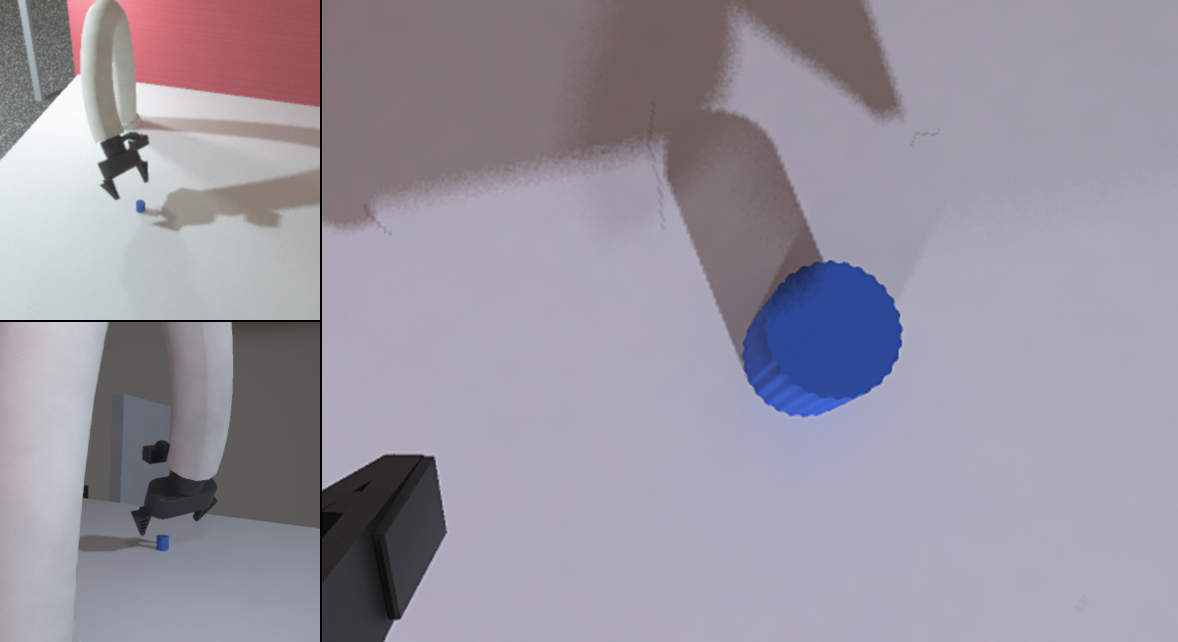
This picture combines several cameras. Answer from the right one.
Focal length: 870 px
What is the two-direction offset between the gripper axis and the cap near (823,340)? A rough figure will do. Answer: 3 mm left, 5 mm up.
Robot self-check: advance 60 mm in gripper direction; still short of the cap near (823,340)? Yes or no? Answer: No.
